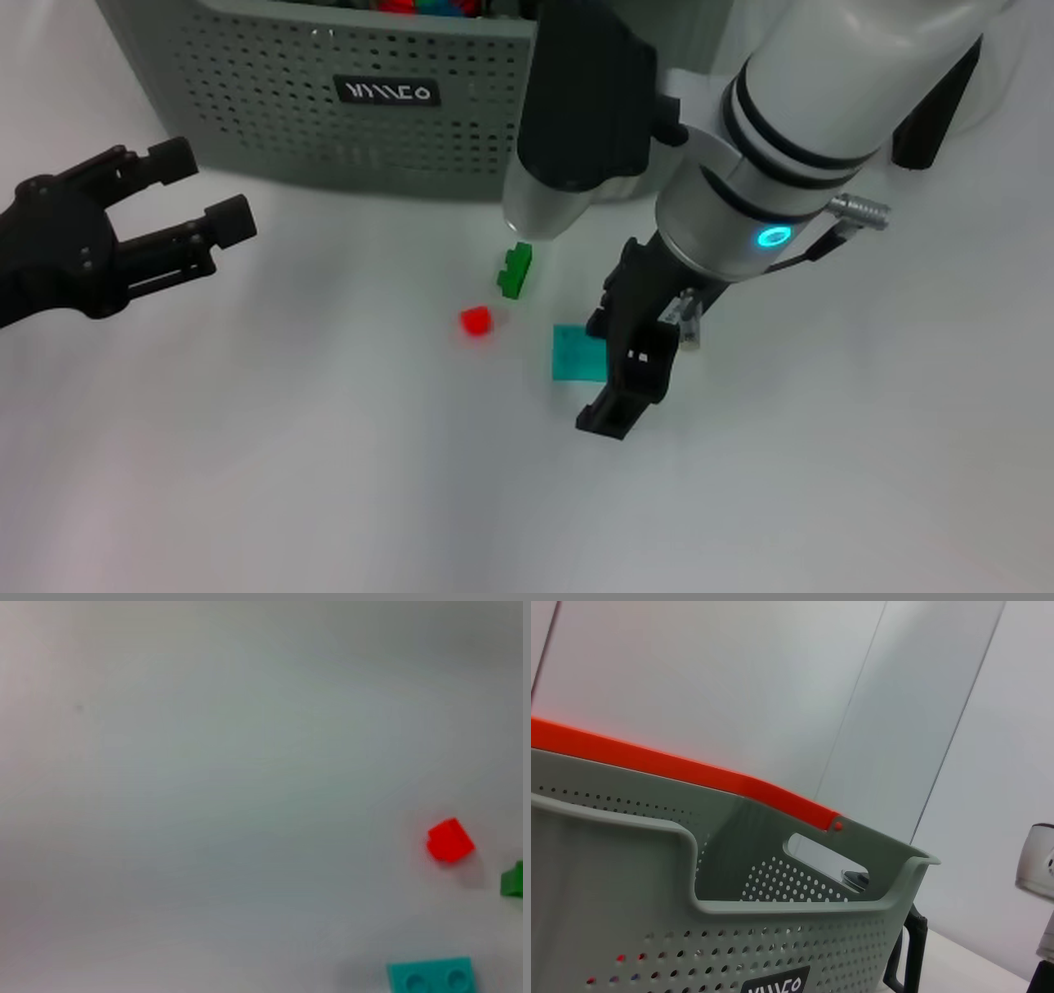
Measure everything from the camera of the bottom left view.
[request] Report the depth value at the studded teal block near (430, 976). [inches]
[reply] 7.9 inches
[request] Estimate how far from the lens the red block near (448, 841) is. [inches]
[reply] 8.2 inches
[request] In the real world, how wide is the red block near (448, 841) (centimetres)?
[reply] 1.7 centimetres
